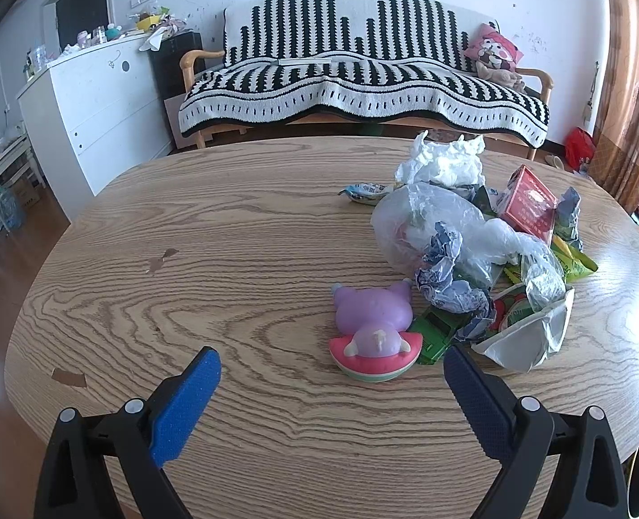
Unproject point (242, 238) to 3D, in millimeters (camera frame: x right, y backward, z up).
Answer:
(-82, -287, 23)

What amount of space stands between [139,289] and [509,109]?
1.321 m

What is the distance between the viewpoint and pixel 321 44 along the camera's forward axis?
113.1 cm

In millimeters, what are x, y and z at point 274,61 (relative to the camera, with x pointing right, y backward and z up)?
(-231, -1087, 979)

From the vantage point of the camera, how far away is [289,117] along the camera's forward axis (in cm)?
96.3

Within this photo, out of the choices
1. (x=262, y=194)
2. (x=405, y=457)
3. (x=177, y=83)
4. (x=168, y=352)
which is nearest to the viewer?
(x=405, y=457)

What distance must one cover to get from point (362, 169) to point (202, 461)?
0.379 meters

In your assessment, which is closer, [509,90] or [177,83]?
[509,90]

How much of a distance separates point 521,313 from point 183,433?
21.1cm

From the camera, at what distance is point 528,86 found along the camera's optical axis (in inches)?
35.89

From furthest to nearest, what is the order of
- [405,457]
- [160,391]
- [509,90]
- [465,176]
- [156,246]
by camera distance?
[509,90] → [156,246] → [465,176] → [405,457] → [160,391]

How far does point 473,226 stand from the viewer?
0.610 ft

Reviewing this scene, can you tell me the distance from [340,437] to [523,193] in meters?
0.255

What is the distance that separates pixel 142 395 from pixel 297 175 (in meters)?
0.321

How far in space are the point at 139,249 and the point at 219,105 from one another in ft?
2.959

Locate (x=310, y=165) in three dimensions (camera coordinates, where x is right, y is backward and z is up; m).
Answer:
(-0.013, -0.385, 0.136)

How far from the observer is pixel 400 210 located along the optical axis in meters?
0.213

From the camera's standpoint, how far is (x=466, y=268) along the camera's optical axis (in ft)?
0.626

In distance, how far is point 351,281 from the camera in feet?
0.786

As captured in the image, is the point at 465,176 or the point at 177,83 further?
the point at 177,83

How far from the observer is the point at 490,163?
0.396 m

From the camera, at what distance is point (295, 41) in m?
1.127

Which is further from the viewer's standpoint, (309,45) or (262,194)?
(309,45)
